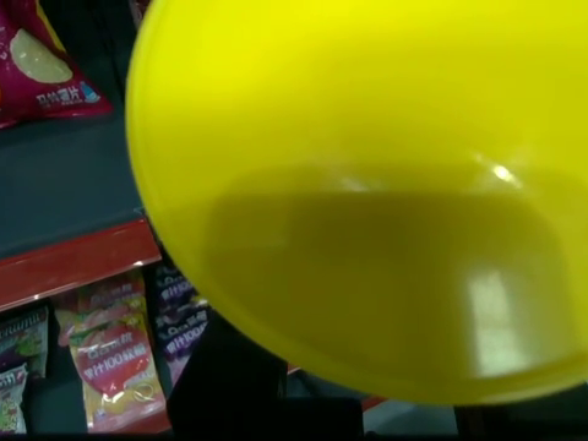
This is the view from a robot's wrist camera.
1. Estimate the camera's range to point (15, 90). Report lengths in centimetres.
39.8
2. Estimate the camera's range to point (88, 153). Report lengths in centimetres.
39.3
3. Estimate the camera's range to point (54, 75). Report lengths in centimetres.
40.6
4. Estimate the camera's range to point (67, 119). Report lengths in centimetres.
43.5
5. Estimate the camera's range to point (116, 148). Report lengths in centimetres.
39.7
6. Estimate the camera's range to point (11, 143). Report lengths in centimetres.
41.2
